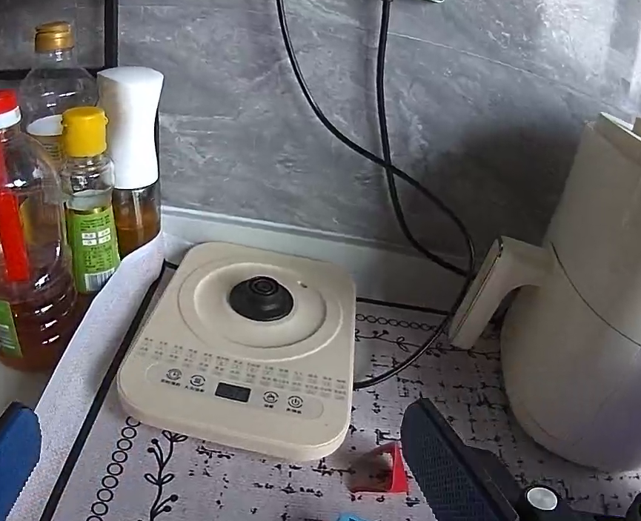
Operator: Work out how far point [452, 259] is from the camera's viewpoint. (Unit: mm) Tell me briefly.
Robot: The distance between the lens and point [452, 259] is 487mm.
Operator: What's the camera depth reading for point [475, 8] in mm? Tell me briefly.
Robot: Point [475, 8] has a depth from the camera of 356mm.
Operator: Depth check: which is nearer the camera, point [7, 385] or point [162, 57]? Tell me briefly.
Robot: Weighing point [7, 385] against point [162, 57] for camera distance, the nearer is point [7, 385].
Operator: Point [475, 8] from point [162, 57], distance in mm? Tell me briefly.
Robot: The estimated distance from point [162, 57] to point [475, 8] is 295mm.
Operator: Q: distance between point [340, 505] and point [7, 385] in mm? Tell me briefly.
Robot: The direct distance between point [340, 505] and point [7, 385] works out to 272mm.
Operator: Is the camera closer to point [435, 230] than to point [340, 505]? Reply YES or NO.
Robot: NO
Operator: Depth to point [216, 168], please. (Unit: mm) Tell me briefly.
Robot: Point [216, 168] sits 442mm from the camera.
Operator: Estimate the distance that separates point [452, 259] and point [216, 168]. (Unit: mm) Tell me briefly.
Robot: Measured point to point, point [452, 259] and point [216, 168] are 268mm apart.
